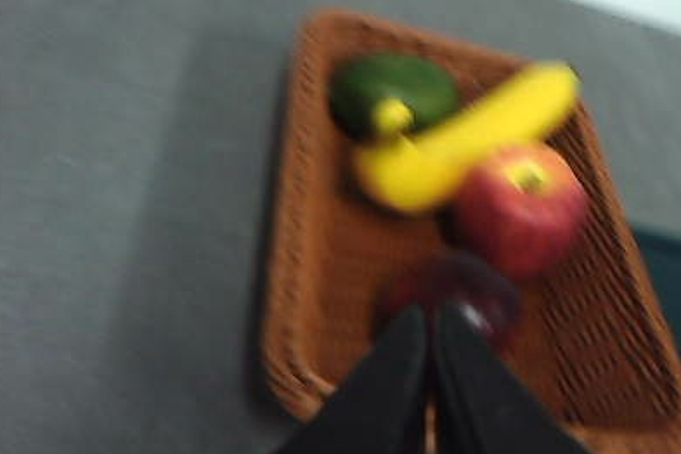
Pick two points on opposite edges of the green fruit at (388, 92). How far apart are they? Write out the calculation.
Real size ≈ 7.6 cm
Opposite edges: (332, 103), (454, 80)
Size in pixels = √((454 - 332)² + (103 - 80)²) = 124 px
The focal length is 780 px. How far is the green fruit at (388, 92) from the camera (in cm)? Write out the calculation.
Depth = focal length · real size / size in pixels = 780 · 7.6 / 124 = 47.8 cm
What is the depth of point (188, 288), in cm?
37.6
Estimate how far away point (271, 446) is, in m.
0.333
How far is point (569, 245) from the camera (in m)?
0.418
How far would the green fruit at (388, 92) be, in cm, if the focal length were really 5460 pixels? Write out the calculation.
Depth = focal length · real size / size in pixels = 5460 · 7.6 / 124 = 334.6 cm
